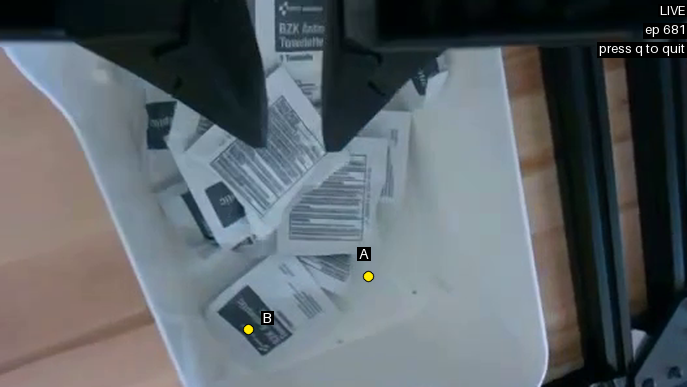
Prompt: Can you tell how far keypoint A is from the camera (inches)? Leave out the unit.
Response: 8.8

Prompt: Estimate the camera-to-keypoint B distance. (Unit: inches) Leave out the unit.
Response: 8.2

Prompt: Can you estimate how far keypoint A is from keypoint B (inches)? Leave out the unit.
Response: 2.6

